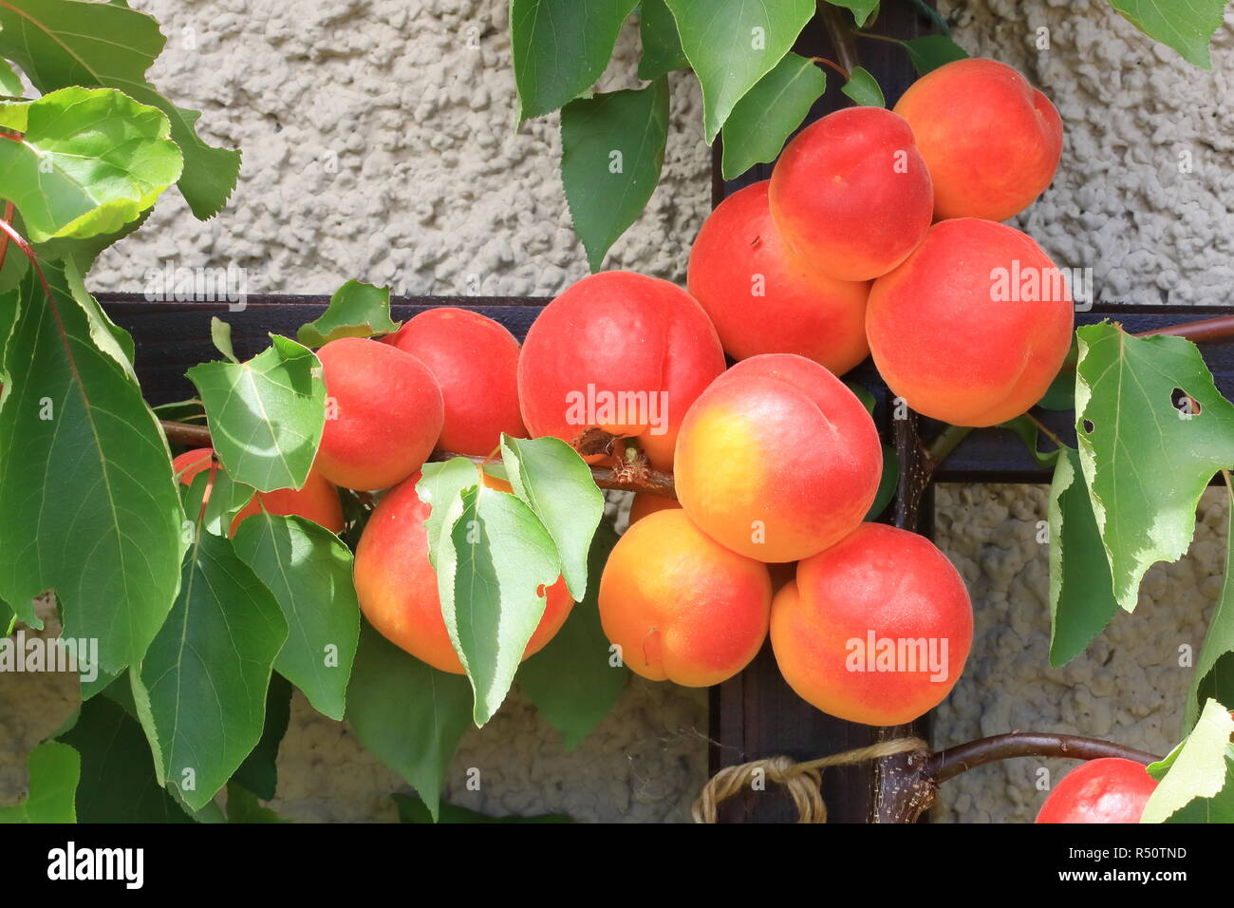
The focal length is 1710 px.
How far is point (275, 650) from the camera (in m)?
0.391
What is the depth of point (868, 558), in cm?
40.8
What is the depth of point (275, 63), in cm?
53.9
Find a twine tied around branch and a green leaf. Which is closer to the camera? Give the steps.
Twine tied around branch: at (794, 777), depth: about 46.5 cm
Green leaf: at (210, 671), depth: about 39.3 cm
Depths: 39.3 < 46.5
Answer: green leaf
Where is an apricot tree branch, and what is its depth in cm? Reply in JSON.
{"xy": [596, 472], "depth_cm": 42.9}
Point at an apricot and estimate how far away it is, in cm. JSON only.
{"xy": [416, 582], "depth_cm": 40.3}
